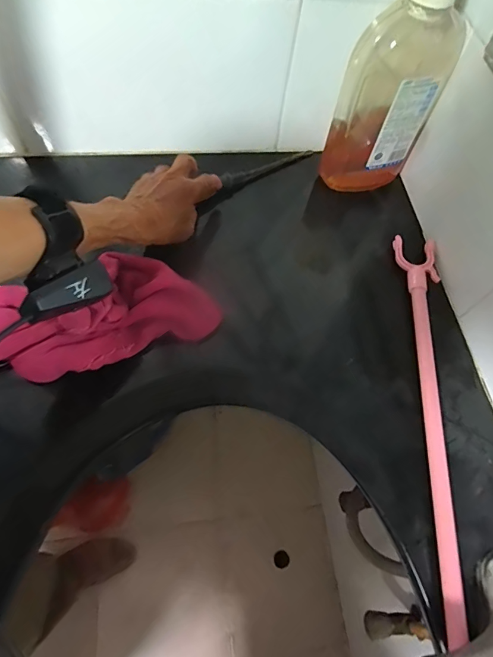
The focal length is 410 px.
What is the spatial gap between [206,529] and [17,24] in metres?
1.073

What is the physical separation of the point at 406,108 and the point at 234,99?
202 mm

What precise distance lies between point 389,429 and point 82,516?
854 mm

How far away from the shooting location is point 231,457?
3.720ft

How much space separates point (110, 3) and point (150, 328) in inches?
12.40

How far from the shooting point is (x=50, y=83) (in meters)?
0.462

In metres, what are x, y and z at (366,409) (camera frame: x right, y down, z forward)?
(0.125, 0.083, 0.429)

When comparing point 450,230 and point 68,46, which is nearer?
point 68,46

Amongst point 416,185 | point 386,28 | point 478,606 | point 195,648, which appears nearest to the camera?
point 478,606

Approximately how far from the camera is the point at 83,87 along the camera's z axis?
1.539 ft

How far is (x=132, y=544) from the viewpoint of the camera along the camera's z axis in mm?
1049

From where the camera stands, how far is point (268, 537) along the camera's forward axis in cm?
108.7

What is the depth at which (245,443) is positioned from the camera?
3.728ft

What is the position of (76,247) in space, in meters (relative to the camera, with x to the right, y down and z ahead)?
(-0.141, -0.068, 0.345)

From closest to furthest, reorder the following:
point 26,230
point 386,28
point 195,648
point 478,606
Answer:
point 26,230 < point 478,606 < point 386,28 < point 195,648

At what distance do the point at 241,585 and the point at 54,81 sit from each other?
1.101 m

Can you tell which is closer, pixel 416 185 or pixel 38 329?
pixel 38 329

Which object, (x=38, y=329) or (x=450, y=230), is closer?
(x=38, y=329)

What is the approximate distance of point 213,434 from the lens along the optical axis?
113.7 centimetres

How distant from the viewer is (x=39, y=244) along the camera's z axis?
1.007ft

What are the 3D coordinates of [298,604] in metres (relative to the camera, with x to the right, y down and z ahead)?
(0.129, 0.670, 1.031)

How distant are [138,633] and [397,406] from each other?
933 mm

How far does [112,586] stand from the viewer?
1023mm
